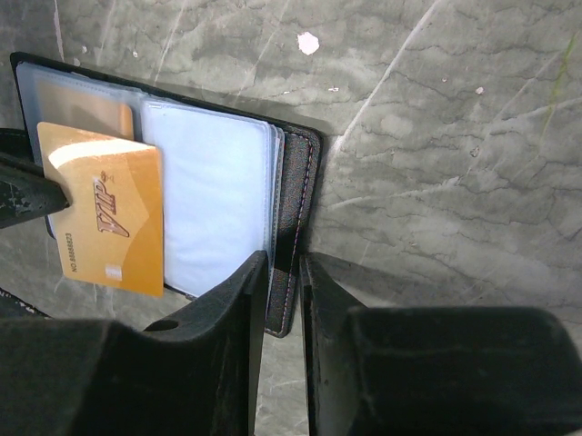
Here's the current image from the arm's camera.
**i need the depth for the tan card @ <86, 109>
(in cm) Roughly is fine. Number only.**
15

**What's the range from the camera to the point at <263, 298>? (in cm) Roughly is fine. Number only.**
13

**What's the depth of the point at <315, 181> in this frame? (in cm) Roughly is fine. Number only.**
13

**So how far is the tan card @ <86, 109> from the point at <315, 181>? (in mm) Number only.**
104

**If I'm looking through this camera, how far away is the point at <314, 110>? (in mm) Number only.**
125

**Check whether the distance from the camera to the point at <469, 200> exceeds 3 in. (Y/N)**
Y

